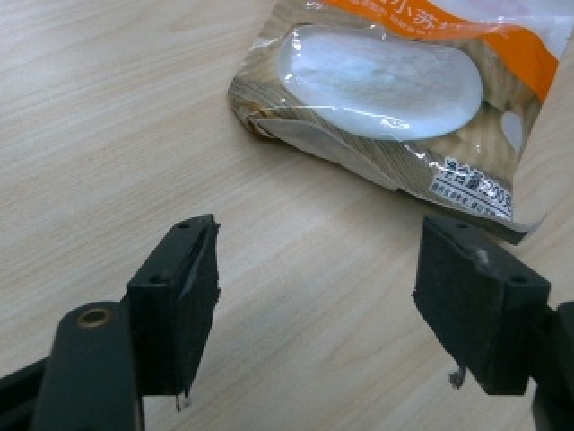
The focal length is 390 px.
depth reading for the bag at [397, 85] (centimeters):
16
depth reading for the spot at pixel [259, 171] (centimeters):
16
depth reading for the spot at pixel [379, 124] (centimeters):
15
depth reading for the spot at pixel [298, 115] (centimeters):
15
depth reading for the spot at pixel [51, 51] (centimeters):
18
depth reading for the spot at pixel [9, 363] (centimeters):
11
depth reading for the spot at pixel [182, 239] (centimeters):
8
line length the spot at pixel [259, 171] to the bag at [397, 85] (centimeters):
7
